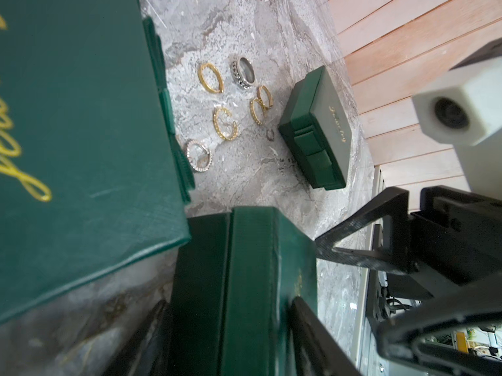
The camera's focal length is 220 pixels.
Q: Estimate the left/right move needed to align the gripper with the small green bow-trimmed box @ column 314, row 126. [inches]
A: Right by 2.7in.
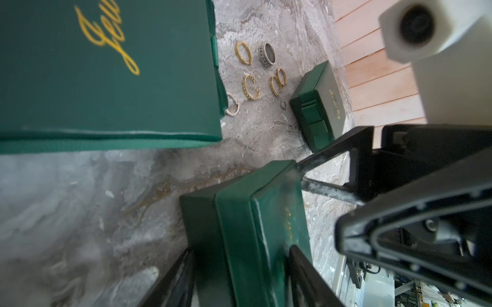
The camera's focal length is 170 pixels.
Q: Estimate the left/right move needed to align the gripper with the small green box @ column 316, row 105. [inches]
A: Right by 3.2in.
